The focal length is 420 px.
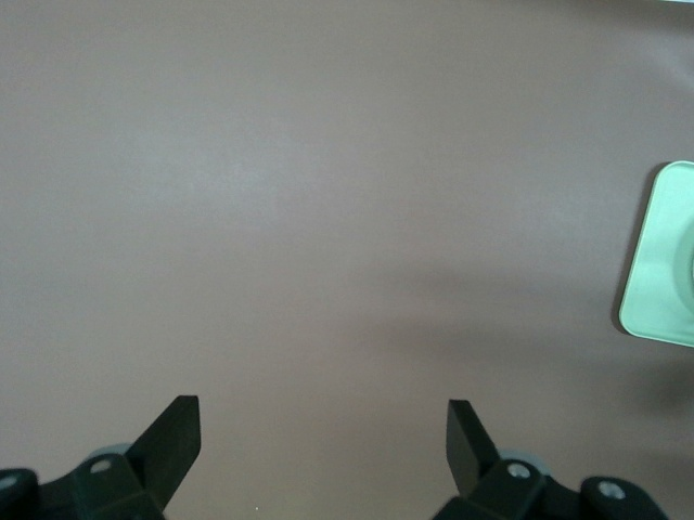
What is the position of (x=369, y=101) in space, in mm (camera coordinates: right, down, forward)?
(28, -239, 614)

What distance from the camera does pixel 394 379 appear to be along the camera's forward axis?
0.654m

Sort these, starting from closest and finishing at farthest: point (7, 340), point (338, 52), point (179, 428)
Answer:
point (179, 428) < point (338, 52) < point (7, 340)

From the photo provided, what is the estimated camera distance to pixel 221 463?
2.202 ft

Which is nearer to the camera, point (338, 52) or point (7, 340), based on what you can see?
point (338, 52)

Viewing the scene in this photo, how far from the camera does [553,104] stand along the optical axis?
2.008 feet

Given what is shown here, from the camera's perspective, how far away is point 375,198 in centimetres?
62.7

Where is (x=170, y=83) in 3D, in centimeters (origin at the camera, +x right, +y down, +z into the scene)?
(-26.4, -26.6, 61.4)

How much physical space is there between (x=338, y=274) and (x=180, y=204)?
0.261m

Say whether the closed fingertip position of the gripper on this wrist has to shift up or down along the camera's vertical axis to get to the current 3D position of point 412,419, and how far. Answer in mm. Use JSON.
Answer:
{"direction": "down", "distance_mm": 182}

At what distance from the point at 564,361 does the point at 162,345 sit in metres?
0.627

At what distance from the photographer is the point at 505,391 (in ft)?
2.148

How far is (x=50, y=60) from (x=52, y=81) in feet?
0.100

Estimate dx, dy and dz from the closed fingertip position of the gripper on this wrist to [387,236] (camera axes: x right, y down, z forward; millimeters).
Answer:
(66, -104, 468)

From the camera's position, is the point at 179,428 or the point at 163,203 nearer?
the point at 179,428

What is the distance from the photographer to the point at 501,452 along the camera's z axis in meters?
0.665

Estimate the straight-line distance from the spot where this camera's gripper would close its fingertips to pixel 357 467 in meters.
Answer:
0.570

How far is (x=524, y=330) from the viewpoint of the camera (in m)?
0.645

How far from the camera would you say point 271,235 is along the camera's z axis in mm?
634

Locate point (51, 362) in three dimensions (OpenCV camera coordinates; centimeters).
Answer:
(-47.2, 15.5, 65.7)

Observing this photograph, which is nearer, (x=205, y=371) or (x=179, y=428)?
(x=179, y=428)

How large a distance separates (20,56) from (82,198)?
8.66 inches

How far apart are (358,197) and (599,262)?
379 millimetres

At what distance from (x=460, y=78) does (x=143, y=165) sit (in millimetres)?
486

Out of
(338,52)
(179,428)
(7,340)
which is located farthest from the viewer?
(7,340)

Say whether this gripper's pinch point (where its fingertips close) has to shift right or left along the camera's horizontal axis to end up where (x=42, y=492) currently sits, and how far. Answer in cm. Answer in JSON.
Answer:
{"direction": "left", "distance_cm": 6.4}

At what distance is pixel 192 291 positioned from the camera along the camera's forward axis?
64.4cm
